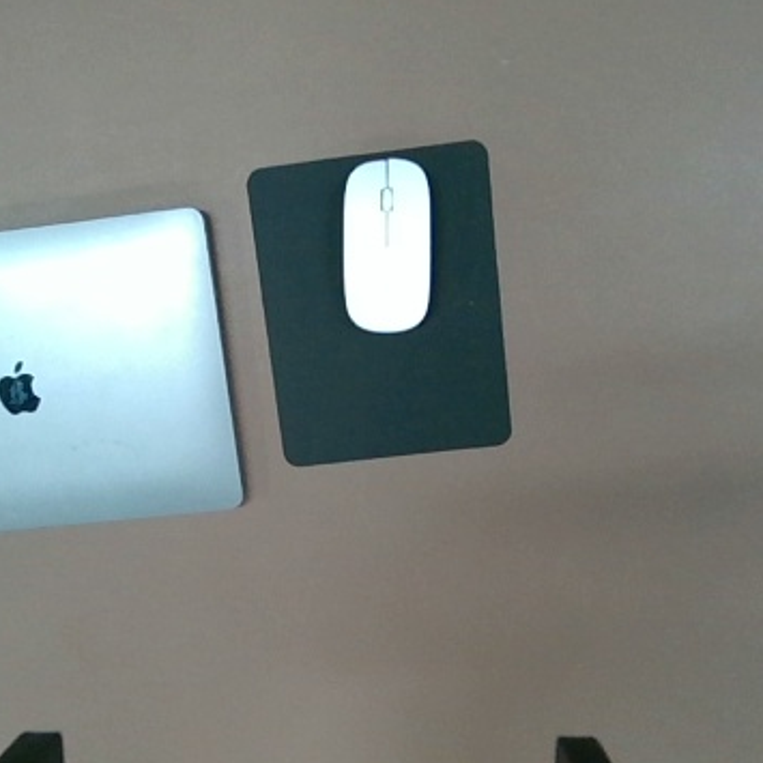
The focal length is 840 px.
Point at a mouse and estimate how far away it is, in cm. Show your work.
Location: (385, 241)
Endpoints: (386, 160), (386, 332)
Apparent size = 332 − 160 = 172 px
Actual size ≈ 11.2 cm
Depth = focal length × actual size ÷ apparent size = 840 × 11.2 ÷ 172 = 54.7 cm
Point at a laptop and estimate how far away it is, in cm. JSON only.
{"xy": [13, 379], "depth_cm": 59.3}
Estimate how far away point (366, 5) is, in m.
0.54
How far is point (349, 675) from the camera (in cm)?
63.9
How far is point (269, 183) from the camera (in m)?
0.57
